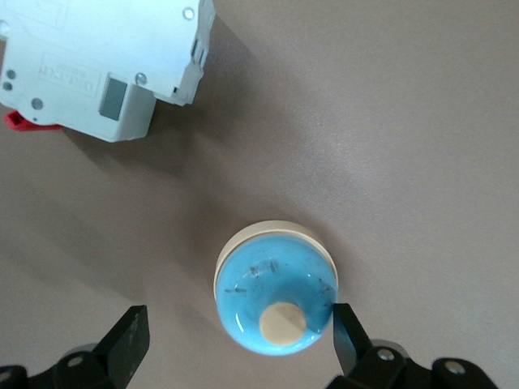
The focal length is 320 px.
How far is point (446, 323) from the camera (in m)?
0.179
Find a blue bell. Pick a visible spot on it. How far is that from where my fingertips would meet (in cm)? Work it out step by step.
Where the fingertips would meet: pixel (240, 309), depth: about 16.4 cm
Blue bell: pixel (276, 294), depth: about 13.0 cm
Ahead = object depth - fingertip depth = 13.0 - 16.4 = -3.4 cm
Right of the fingertips: about 1.7 cm
Down from the fingertips: about -1.9 cm
Distance = sqrt(ahead^2 + right^2 + down^2) = sqrt((-3.4)^2 + 1.7^2 + (-1.9)^2) = 4.2 cm
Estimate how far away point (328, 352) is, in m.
0.181
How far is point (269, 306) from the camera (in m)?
0.129
